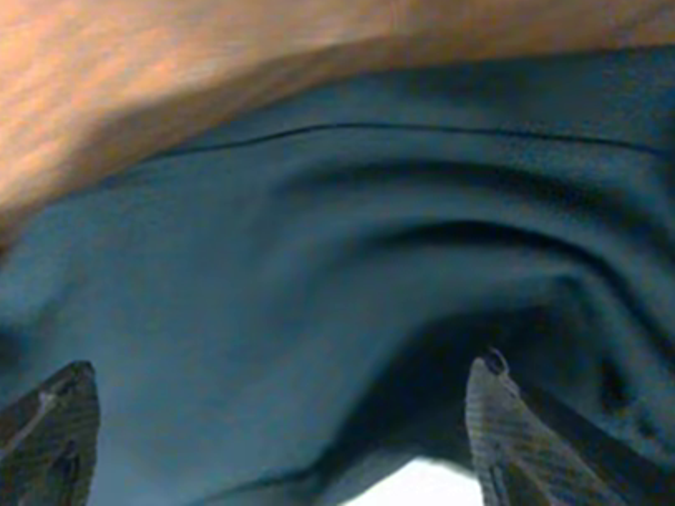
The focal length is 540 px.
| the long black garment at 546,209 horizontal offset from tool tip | 7 cm to the right. |
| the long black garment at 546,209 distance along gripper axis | 5 cm. |
